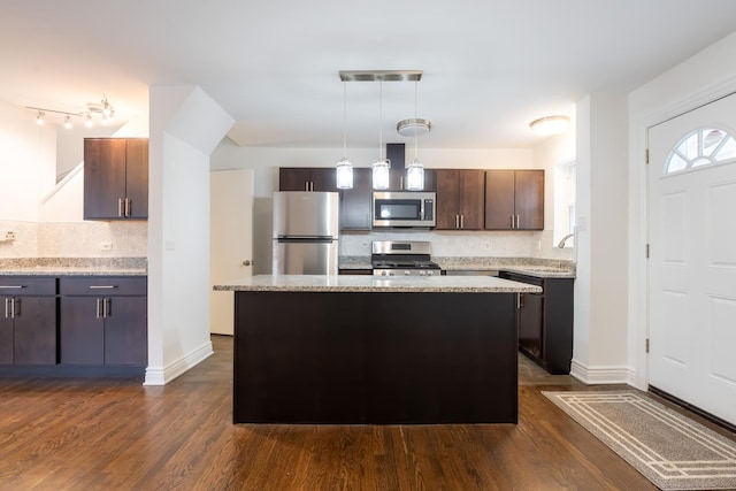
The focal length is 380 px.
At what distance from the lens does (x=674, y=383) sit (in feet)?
8.94

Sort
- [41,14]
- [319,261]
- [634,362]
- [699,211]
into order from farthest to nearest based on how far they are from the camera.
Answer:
[319,261]
[634,362]
[699,211]
[41,14]

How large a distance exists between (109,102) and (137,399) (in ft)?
8.35

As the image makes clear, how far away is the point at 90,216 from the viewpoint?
338 centimetres

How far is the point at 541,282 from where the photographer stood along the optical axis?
3389 millimetres

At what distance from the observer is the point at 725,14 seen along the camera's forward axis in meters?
2.07

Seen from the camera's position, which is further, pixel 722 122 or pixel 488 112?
pixel 488 112

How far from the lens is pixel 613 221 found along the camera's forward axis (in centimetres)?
313

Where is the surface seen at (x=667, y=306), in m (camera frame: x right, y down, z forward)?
(2.21, 0.45, 2.79)

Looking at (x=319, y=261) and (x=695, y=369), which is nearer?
(x=695, y=369)

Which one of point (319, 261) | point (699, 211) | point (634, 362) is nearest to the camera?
point (699, 211)

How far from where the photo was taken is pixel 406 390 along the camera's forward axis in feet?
7.79

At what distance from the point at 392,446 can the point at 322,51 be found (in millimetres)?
2467

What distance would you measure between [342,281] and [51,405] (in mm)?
2245

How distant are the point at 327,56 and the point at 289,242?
221 cm

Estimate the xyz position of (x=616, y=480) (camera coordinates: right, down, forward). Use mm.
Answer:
(1197, 1128, 1817)

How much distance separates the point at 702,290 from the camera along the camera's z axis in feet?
8.25

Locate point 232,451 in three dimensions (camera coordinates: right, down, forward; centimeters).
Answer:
(-74, 112, 206)

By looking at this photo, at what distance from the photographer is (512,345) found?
2387 millimetres

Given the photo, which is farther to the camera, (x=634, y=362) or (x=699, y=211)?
(x=634, y=362)

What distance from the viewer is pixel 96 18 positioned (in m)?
2.14

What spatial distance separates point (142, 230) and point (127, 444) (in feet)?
7.26

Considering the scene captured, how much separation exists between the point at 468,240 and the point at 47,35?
14.4 feet
